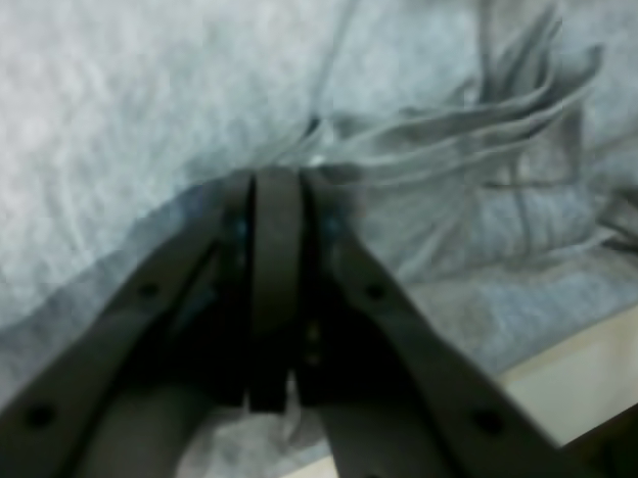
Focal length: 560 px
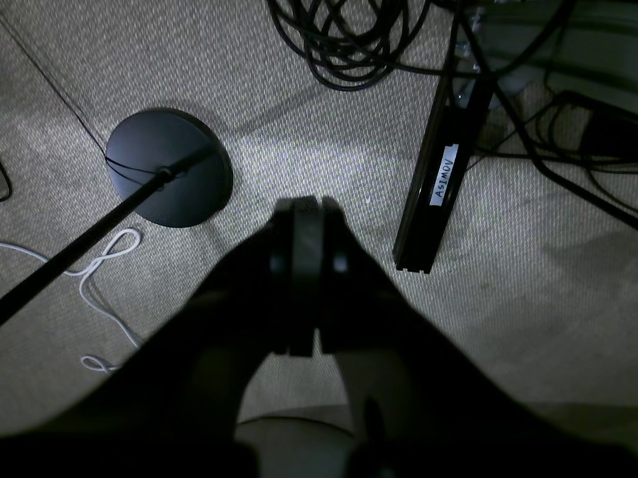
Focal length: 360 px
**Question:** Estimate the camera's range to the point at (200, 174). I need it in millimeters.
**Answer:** approx. 271 mm

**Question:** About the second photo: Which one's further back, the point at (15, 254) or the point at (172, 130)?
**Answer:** the point at (15, 254)

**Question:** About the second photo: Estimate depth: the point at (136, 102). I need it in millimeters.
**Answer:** approx. 260 mm

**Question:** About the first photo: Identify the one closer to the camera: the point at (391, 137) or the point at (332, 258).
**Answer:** the point at (332, 258)

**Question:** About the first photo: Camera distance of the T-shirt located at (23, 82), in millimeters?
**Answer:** approx. 124 mm

